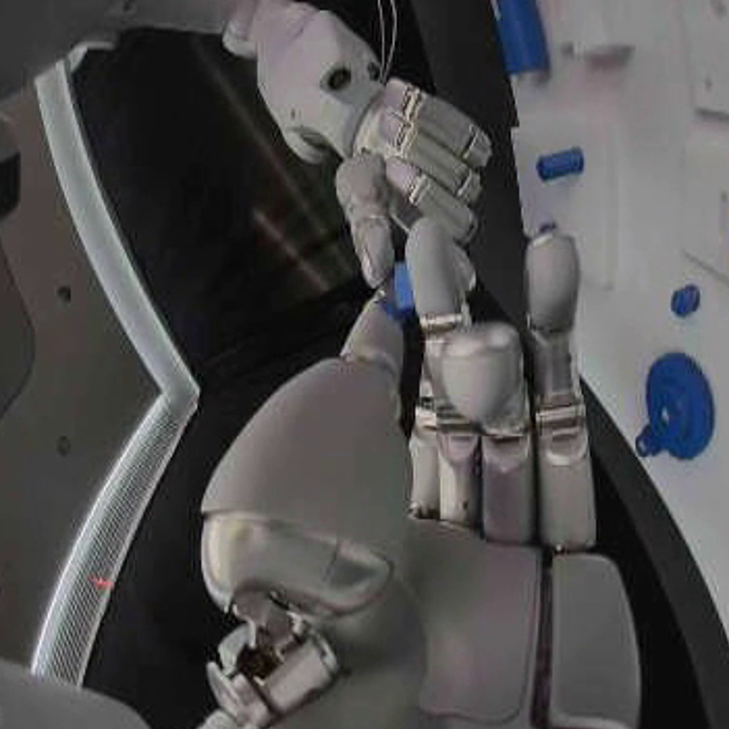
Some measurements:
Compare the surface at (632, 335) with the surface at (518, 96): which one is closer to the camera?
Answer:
surface at (632, 335)
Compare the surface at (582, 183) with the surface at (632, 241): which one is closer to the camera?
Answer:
surface at (632, 241)
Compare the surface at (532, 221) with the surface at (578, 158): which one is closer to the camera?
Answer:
surface at (578, 158)
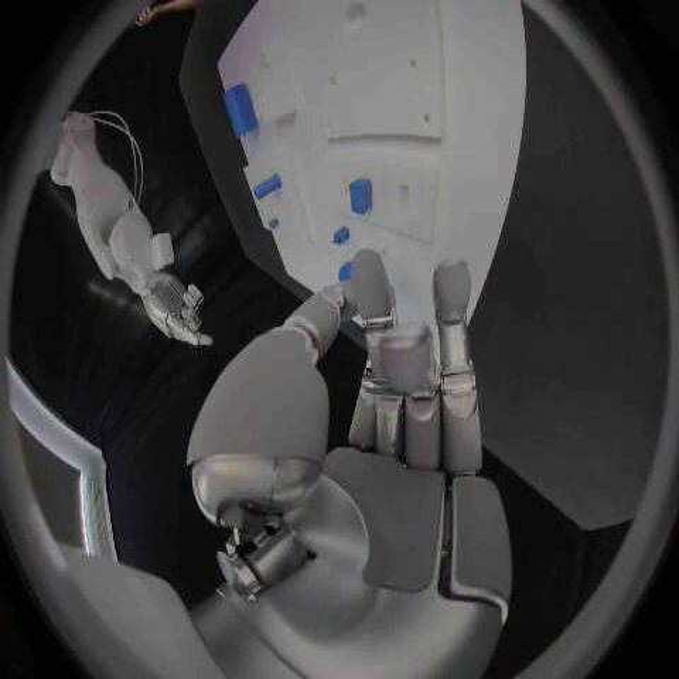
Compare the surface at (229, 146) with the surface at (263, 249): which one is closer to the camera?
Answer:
surface at (229, 146)
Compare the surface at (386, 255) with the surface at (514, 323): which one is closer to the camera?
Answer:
surface at (514, 323)
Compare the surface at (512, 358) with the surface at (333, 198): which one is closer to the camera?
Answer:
surface at (512, 358)
